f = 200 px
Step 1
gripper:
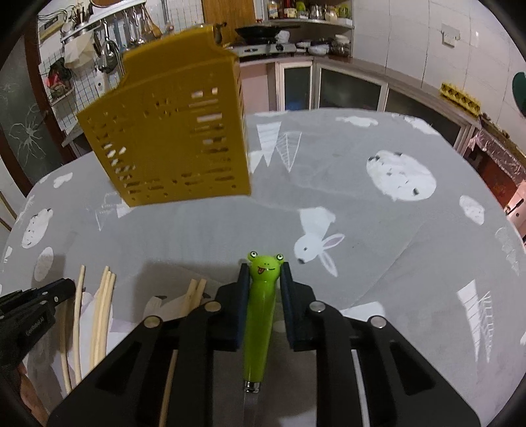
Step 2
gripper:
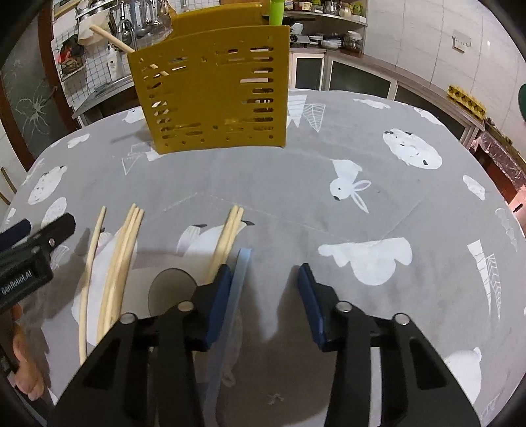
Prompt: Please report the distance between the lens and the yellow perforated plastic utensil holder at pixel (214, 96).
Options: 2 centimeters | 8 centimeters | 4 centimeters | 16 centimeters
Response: 16 centimeters

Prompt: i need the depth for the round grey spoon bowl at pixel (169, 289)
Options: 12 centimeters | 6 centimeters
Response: 12 centimeters

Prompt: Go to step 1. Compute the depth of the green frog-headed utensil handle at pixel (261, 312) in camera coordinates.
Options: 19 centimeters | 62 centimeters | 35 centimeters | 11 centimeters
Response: 11 centimeters

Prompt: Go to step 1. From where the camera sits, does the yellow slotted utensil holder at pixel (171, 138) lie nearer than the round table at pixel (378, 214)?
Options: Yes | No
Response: Yes

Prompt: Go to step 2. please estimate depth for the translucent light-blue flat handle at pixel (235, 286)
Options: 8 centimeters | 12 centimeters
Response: 12 centimeters

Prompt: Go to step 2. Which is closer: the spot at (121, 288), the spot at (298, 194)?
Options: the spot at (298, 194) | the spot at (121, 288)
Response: the spot at (121, 288)

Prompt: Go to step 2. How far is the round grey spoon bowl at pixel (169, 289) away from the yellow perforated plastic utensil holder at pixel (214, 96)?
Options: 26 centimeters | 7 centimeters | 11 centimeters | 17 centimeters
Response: 17 centimeters

